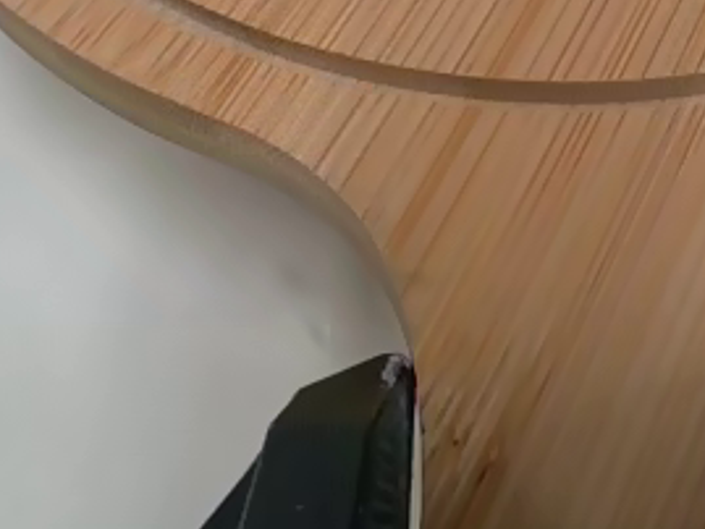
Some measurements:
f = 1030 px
point (669, 90) / point (239, 333) distance (centimetres)	7
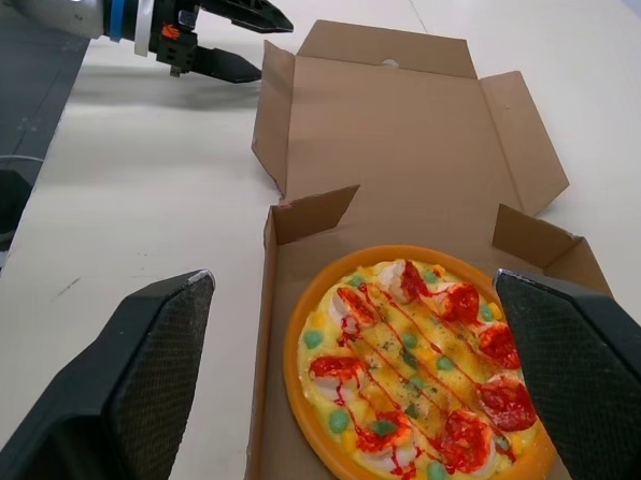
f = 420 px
point (386, 275) / point (184, 292) distance (centimetres)	20
